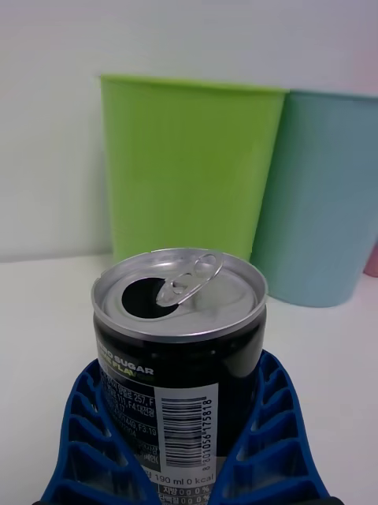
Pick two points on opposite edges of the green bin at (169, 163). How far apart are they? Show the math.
Actual span ≈ 14.2 cm
Edges: (107, 167), (268, 167)
Span in pixels = 268 − 107 = 161 px
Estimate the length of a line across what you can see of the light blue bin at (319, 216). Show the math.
Actual span ≈ 22.2 cm
Edges: (300, 304), (346, 96)
Span in pixels = √((346 − 300)² + (304 − 96)²) = 213 px
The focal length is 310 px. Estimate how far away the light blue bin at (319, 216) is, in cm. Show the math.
Depth = focal length × actual span ÷ span in pixels = 310 × 22.2 ÷ 213 = 32.3 cm
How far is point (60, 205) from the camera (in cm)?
39.3
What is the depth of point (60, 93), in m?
0.34
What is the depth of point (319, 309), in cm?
37.3
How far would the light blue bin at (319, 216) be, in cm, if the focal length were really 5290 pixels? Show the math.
Depth = focal length × actual span ÷ span in pixels = 5290 × 22.2 ÷ 213 = 551.4 cm
